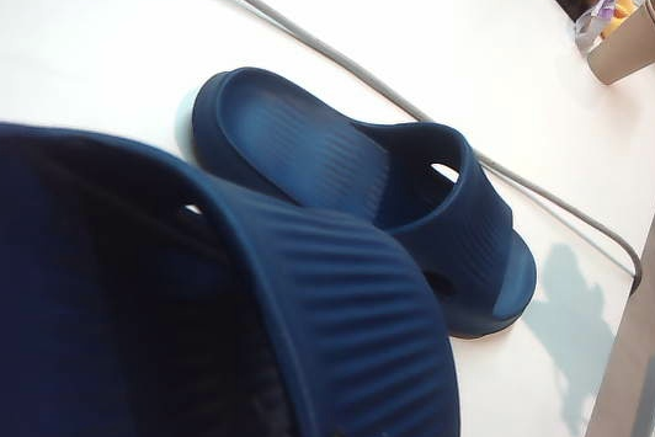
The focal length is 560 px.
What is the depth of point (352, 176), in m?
0.38
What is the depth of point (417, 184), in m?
0.41
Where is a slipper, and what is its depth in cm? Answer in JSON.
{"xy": [265, 136], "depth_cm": 34.9}
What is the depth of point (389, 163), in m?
0.40
